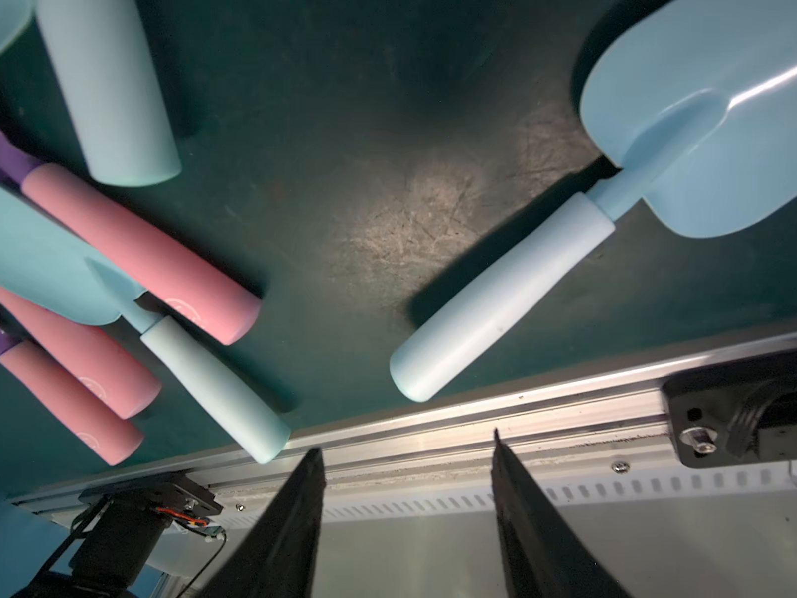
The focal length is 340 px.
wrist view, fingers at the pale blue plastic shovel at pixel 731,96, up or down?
up

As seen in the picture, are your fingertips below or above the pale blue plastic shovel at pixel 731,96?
below

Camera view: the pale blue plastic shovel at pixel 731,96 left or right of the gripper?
right

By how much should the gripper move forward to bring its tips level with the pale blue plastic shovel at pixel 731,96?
3.9 cm

